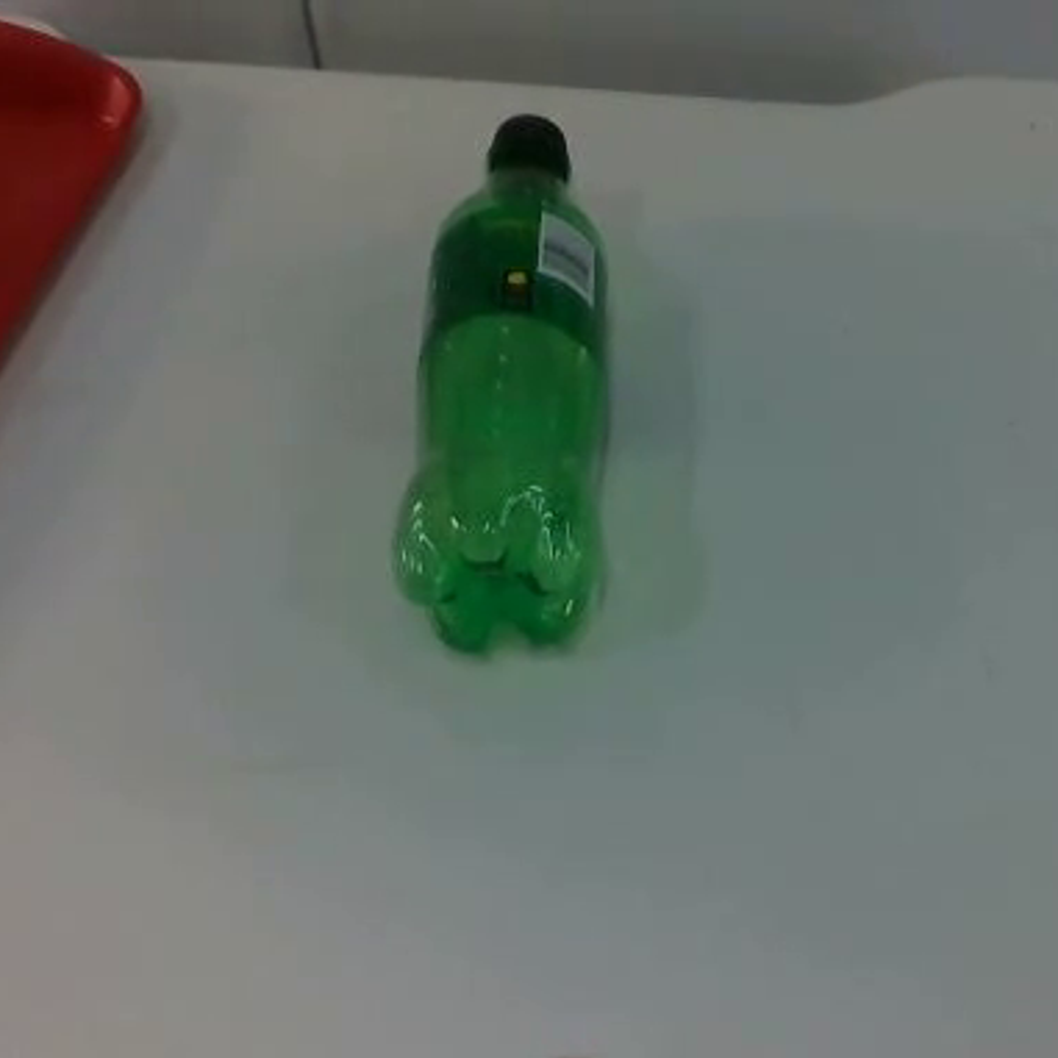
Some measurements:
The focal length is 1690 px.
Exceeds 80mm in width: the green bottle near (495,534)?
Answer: No.
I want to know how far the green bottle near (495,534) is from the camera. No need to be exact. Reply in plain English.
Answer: Measured from the camera, the green bottle near (495,534) is 19in away.
